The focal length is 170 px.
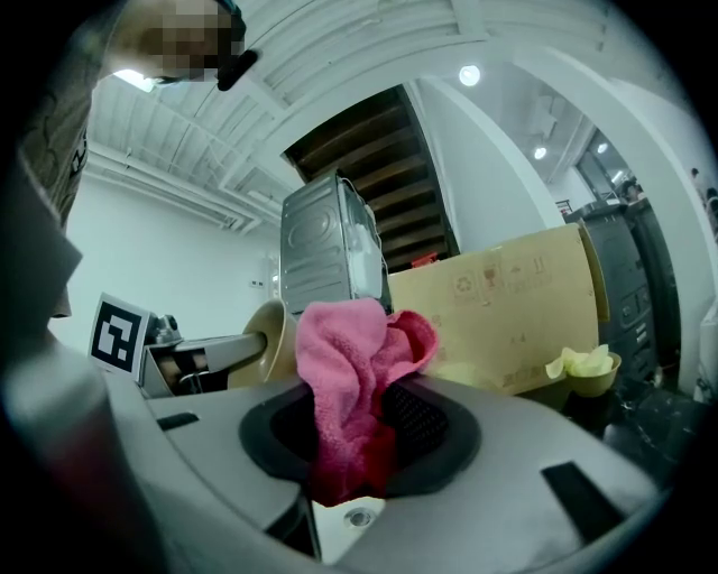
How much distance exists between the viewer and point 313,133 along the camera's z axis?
128.5cm

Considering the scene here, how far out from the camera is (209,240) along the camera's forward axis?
5.574 feet

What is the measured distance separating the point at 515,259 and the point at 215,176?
256.6 cm

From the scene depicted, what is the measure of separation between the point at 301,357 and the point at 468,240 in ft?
5.841

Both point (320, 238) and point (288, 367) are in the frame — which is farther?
point (320, 238)

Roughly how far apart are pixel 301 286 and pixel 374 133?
1.513 meters

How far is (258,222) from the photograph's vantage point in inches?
79.18

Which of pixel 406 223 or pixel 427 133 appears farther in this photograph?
pixel 406 223

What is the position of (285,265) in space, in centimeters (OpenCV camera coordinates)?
(-44.3, -10.9, 95.8)

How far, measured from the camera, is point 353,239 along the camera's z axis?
875 mm

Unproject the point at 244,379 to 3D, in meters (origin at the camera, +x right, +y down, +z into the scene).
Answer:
(-0.125, 0.104, 0.148)

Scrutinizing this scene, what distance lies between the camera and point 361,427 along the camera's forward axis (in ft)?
0.277

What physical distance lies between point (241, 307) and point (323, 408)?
8.018 feet

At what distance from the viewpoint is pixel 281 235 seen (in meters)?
1.023

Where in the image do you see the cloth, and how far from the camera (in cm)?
(350,387), 8.1 cm

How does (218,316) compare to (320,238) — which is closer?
(320,238)

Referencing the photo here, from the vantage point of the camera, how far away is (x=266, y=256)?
8.181 ft

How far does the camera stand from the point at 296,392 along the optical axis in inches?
2.71

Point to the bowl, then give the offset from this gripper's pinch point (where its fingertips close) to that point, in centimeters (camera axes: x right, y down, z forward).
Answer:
(272, 338), offset (-10.2, 1.5, 8.4)
